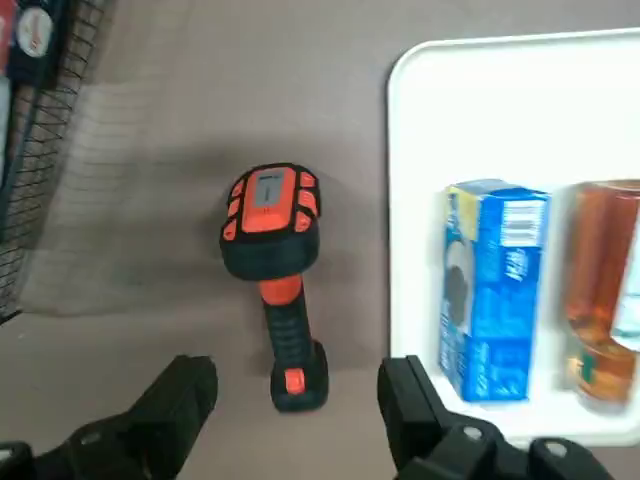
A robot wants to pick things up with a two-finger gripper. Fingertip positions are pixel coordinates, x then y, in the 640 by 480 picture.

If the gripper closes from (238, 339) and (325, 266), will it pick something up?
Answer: No

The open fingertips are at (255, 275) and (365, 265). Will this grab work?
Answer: No

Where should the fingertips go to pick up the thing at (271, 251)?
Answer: [[218, 255], [322, 203]]

